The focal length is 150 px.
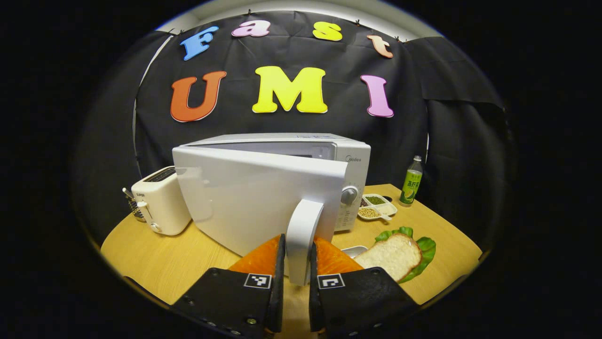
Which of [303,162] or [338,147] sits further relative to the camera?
[338,147]

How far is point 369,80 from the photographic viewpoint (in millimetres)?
601

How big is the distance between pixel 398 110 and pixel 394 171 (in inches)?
15.85

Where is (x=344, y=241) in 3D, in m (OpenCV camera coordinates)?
(0.103, 0.182, 0.305)

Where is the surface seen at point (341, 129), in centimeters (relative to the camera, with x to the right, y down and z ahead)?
(19.9, -23.2, 67.6)

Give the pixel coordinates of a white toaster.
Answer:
(157, 200)

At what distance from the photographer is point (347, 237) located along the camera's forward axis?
318 millimetres

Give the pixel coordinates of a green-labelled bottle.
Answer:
(410, 181)

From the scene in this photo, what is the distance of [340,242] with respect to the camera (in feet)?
0.992

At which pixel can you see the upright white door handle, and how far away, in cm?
[301, 238], 11.2 cm

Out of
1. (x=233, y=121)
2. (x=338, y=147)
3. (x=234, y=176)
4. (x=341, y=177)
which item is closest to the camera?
(x=341, y=177)

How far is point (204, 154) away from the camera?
16.7 cm

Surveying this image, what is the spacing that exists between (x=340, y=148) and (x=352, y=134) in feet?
1.657

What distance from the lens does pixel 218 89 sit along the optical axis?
50.9 centimetres

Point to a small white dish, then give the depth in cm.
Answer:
(353, 250), 24.2 cm

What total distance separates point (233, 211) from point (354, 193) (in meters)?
0.220

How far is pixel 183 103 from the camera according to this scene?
46.9 cm

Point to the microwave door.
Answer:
(254, 197)

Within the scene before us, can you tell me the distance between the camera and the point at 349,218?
316 millimetres

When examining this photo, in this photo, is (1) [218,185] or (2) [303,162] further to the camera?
(1) [218,185]

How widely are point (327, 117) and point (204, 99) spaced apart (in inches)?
22.92

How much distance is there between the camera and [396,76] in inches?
22.40

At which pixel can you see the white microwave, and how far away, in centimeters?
[329,145], 26.3 centimeters
